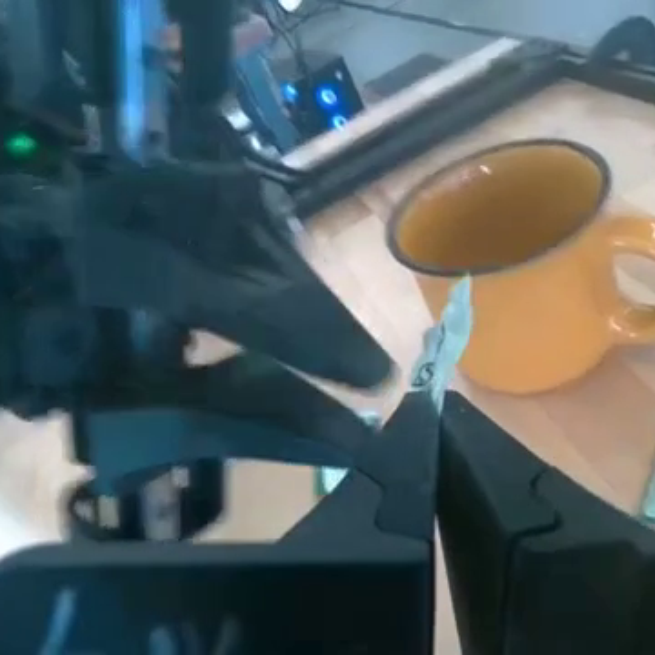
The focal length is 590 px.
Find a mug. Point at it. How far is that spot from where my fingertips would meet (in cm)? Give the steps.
Where the fingertips would meet: at (437, 428), depth ≈ 10.9 cm
Mug: at (501, 221), depth ≈ 33.5 cm
Ahead = object depth - fingertip depth = 33.5 - 10.9 = 22.6 cm
Right of the fingertips ≈ 5.8 cm
Down from the fingertips ≈ -7.9 cm
Total distance = √(ahead² + right² + down²) = √(22.6² + 5.8² + (-7.9)²) = 24.6 cm
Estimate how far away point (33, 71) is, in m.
0.135
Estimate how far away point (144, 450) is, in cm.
16.2
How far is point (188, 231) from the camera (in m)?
0.152
